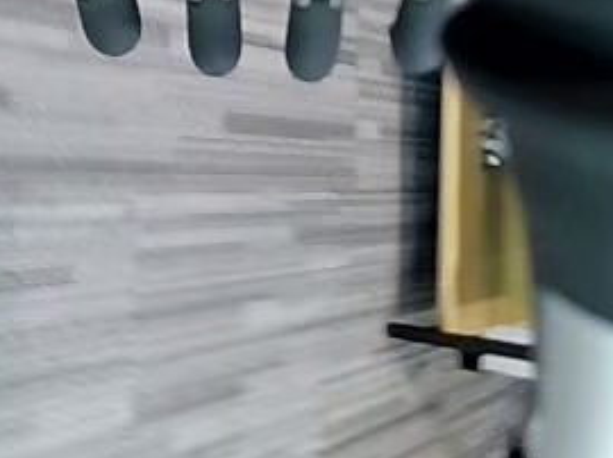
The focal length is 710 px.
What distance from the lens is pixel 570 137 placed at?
6.2cm

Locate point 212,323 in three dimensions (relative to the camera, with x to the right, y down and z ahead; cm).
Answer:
(-12.2, 12.0, 92.7)

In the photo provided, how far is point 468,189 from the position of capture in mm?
1211

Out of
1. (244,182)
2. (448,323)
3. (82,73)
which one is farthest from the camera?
(448,323)

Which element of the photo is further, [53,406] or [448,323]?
[448,323]

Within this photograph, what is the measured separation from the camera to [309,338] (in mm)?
1074

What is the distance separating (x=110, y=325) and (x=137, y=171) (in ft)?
0.579

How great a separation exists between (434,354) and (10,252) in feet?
2.842

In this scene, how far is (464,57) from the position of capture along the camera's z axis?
72mm

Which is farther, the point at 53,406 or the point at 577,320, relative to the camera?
the point at 53,406

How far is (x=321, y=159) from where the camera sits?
106.5 cm

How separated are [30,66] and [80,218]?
0.548ft

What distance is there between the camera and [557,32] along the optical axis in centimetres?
6.0

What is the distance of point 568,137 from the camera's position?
62 mm

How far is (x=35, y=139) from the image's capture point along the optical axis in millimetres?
723

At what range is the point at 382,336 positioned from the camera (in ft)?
4.024

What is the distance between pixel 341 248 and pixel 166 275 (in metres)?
0.337

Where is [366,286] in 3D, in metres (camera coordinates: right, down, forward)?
(0.099, 0.095, 1.180)

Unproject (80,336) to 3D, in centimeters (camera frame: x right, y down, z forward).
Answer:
(-24.5, 11.6, 78.5)

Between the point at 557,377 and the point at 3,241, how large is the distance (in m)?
0.706

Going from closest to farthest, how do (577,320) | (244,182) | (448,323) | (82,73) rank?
(577,320) < (82,73) < (244,182) < (448,323)

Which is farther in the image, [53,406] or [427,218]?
[427,218]

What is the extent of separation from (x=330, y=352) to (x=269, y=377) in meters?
0.137
